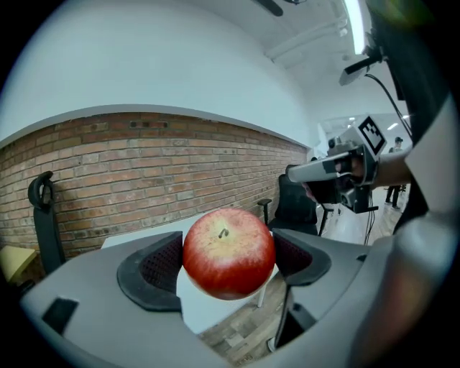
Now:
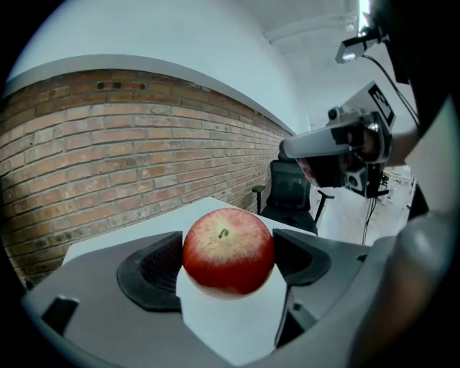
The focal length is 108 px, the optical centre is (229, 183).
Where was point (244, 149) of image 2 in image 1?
[250, 167]
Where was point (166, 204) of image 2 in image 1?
[185, 212]
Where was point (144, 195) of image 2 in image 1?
[169, 204]
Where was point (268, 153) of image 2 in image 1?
[276, 168]
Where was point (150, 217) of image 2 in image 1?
[172, 221]
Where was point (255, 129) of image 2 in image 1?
[261, 147]
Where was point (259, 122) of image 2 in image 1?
[266, 141]
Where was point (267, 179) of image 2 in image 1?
[275, 193]
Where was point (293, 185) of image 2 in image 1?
[300, 197]
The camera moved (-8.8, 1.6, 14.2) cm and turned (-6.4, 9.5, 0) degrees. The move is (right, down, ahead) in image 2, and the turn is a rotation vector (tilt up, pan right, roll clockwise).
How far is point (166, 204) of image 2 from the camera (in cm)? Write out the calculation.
In image 1: (185, 212)
Lens distortion: too large to triangulate
Depth ≈ 48.2 cm
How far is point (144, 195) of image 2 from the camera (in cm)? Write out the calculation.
In image 1: (169, 204)
Lens distortion: too large to triangulate
Depth ≈ 40.2 cm
